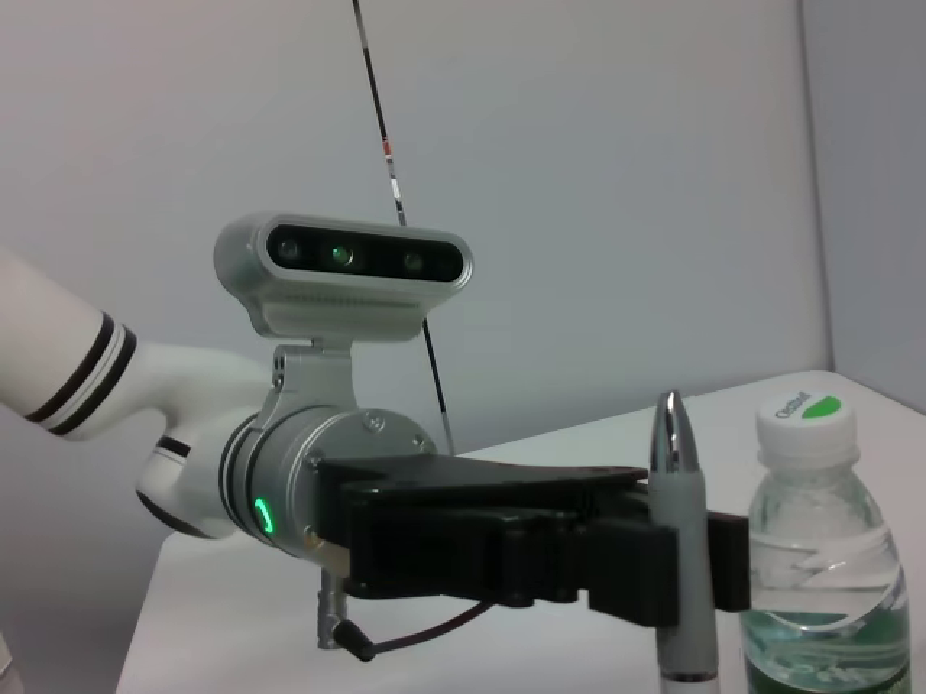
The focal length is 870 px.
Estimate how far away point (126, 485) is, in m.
0.730
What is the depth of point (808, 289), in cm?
77.1
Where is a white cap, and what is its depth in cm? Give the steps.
Location: (805, 427)
Endpoints: (808, 392), (808, 469)
Size in the image = 469 - 392 = 77 px
Real size ≈ 2.8 cm
Distance from the camera = focal length × real size / size in the image = 870 × 2.8 / 77 = 31.6 cm
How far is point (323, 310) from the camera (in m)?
0.306
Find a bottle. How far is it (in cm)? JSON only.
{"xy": [828, 625], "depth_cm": 30.0}
